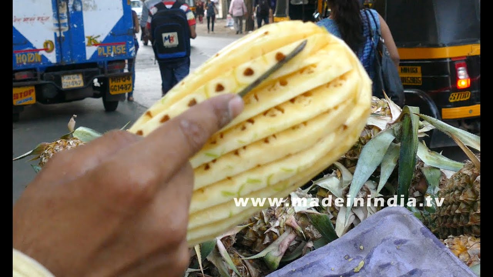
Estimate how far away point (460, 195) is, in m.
1.613
